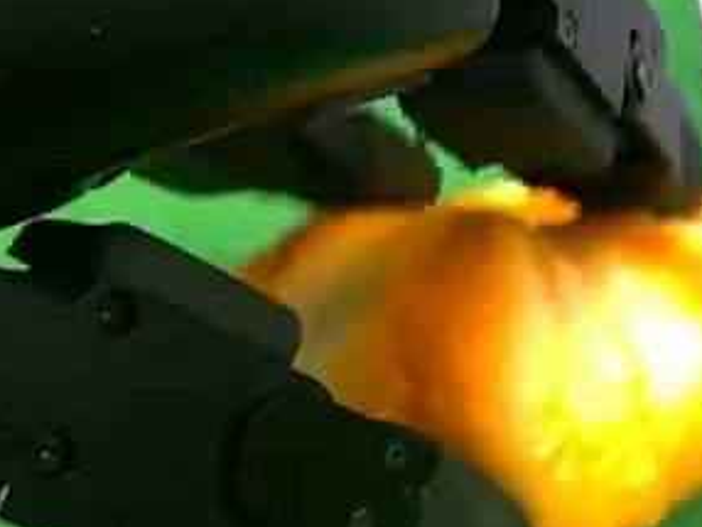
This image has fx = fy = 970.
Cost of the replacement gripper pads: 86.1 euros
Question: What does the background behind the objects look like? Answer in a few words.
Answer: A plain green background

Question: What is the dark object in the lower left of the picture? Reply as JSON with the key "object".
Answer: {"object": "part of a robot gripper"}

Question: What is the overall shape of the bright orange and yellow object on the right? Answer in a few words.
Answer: Rounded and bulging

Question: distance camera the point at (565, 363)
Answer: 0.132 m

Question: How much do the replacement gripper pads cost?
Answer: The replacement gripper pads cost 86.1 euros.

